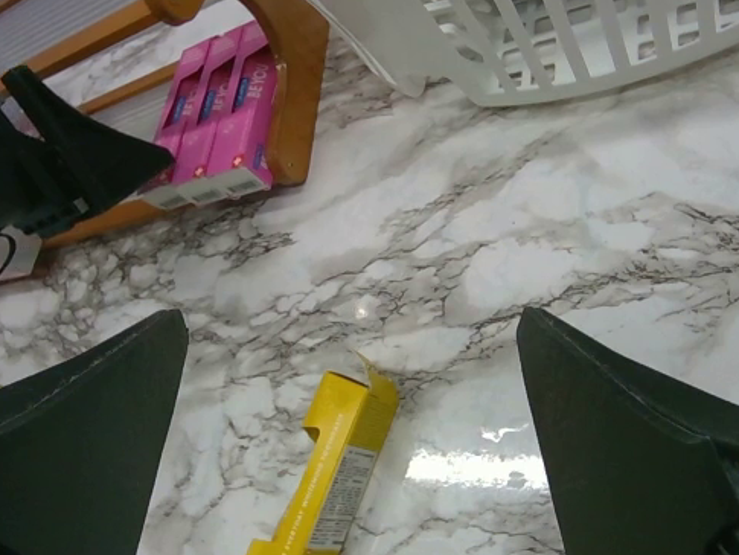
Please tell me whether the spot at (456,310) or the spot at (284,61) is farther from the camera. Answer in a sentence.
The spot at (284,61) is more distant.
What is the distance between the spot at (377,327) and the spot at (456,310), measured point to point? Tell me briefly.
Somewhere around 53 millimetres.
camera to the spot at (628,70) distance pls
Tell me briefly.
325 millimetres, roughly.
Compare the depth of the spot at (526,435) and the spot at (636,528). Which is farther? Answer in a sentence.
The more distant is the spot at (526,435).
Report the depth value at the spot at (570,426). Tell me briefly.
Roughly 112 millimetres.
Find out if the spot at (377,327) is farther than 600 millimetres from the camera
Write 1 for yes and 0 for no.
0
